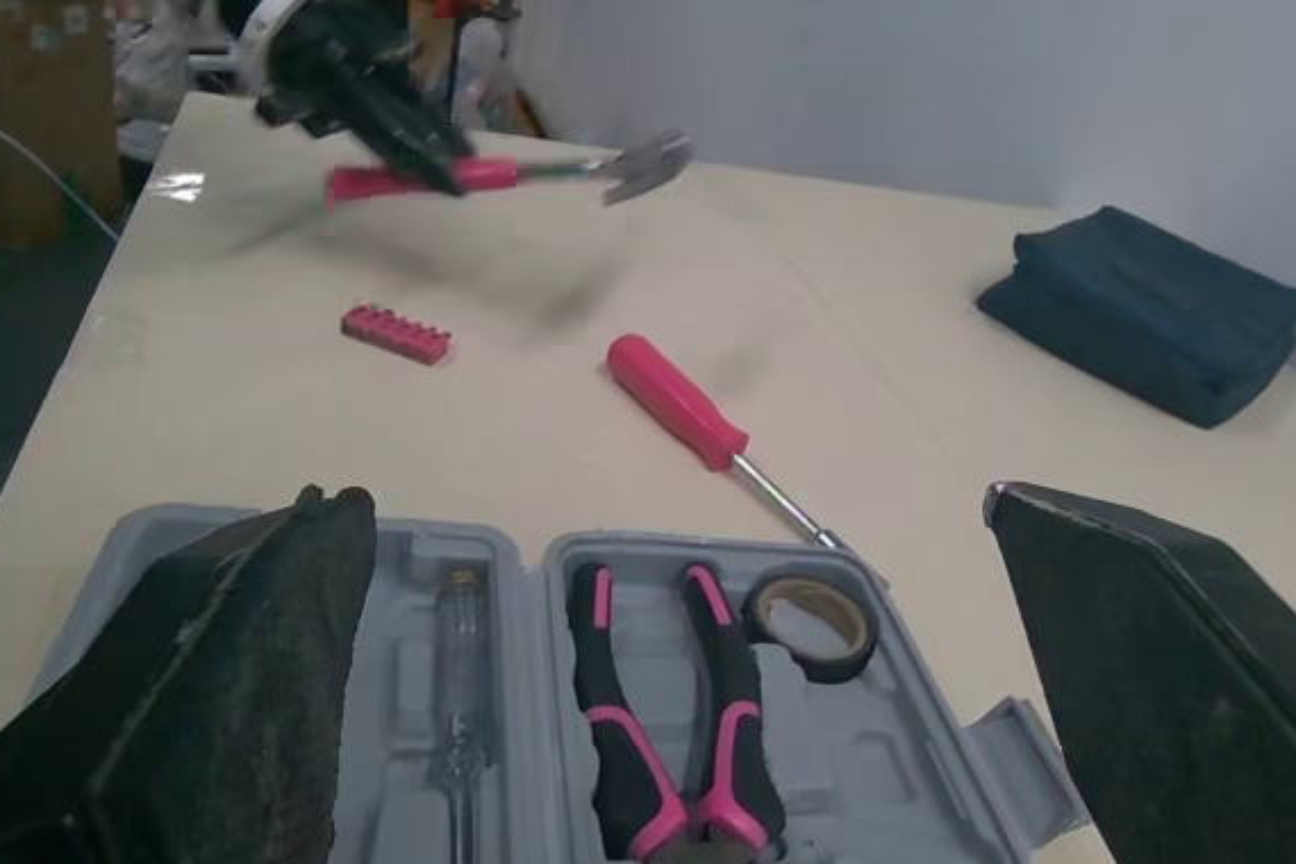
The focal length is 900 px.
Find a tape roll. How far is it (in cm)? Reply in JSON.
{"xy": [815, 599], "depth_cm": 30.9}
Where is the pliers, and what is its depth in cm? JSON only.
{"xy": [699, 851], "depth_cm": 21.6}
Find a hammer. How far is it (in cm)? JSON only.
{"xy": [653, 162], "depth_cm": 43.6}
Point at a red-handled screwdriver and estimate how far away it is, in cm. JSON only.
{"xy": [662, 389], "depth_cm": 40.2}
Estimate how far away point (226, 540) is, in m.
0.074
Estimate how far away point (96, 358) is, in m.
0.352
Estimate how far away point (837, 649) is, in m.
0.293
